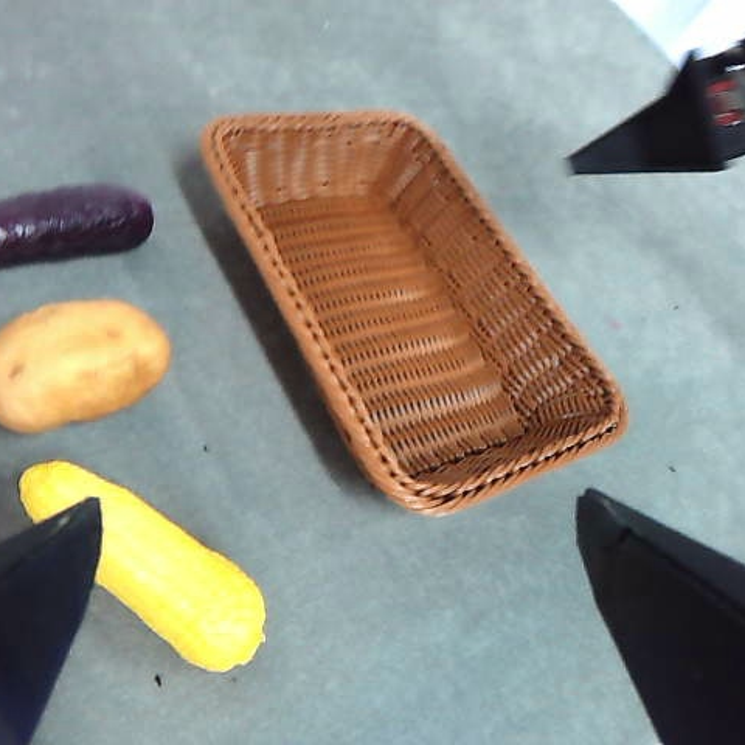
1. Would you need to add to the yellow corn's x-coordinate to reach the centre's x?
yes
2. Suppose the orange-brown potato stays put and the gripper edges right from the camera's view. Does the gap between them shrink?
no
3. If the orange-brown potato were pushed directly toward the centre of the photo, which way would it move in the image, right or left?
right
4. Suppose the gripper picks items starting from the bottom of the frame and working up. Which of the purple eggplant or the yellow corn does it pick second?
the purple eggplant
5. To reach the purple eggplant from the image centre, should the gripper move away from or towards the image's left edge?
towards
